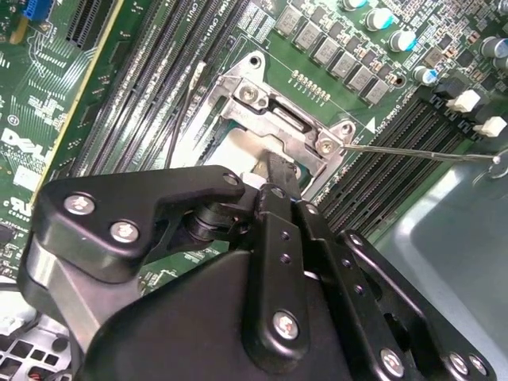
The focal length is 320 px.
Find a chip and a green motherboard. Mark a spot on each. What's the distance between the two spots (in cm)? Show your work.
Chip: pixel (341, 69), depth ≈ 14.0 cm
Green motherboard: pixel (96, 73), depth ≈ 11.8 cm
Difference in the image plane ≈ 10.0 cm
Depth difference = 14.0 - 11.8 = 2.2 cm
Straight-line distance = √(difference in the image plane² + depth difference²) = √(10.0² + 2.2²) = 10.2 cm
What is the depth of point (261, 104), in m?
0.149
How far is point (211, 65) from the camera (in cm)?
14.4
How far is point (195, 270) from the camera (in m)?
0.076
